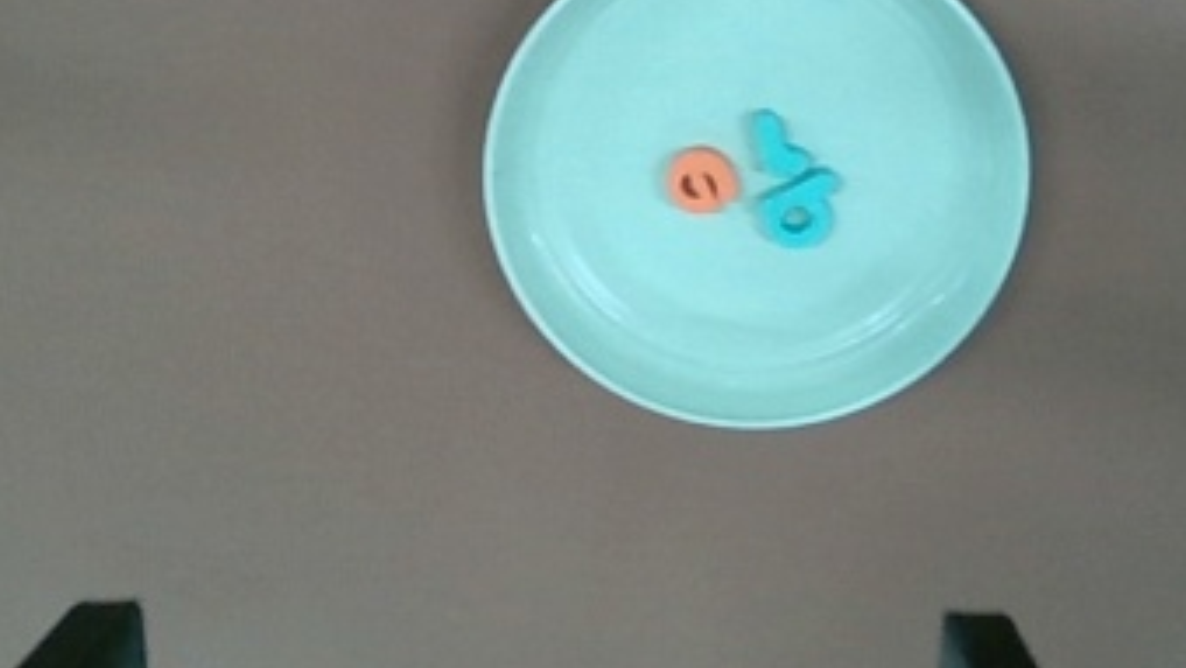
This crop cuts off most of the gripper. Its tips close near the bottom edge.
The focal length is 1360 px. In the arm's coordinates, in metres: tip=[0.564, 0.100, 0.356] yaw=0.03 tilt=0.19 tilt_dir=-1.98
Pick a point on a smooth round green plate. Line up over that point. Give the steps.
Smooth round green plate: at (718, 22)
Going straight down, the gripper lands at: (683, 35)
Error right in the picture ≈ 0.013 m
Error up in the picture ≈ 0.005 m
Picture right, in the arm's axes = (cos(yaw), sin(yaw)) = (cos(0.03), sin(0.03)) = (1.000, 0.030)
Picture up, in the arm's axes = (-sin(yaw), cos(yaw)) = (-0.030, 1.000)
Move = error right × picture right + error up × picture up = 0.013 × (1.000, 0.030) + 0.005 × (-0.030, 1.000) = (0.013, 0.005) m
New position = tip + move = (0.564, 0.100) + (0.013, 0.005) = (0.577, 0.105) m
Distance to move = √(0.013² + 0.005²) = 0.014 m
Already lined up (within 0.02 m)? 0.014 < 0.02, so yes
